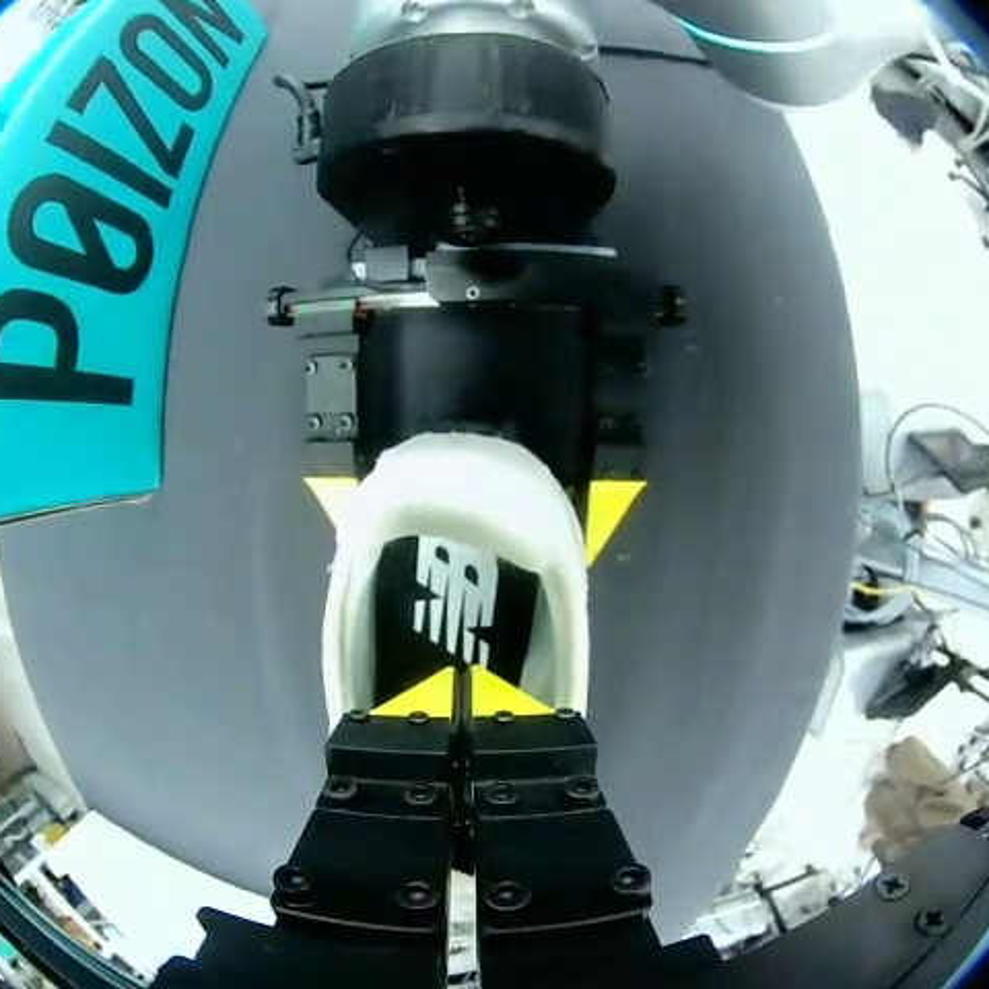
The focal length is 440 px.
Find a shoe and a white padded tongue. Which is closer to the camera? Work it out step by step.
Shoe: pixel (458, 565), depth: about 15.5 cm
White padded tongue: pixel (481, 493), depth: about 10.1 cm
Comparison: 10.1 < 15.5
Answer: white padded tongue
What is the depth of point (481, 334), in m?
0.147
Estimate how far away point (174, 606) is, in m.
0.216
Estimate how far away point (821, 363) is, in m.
0.168
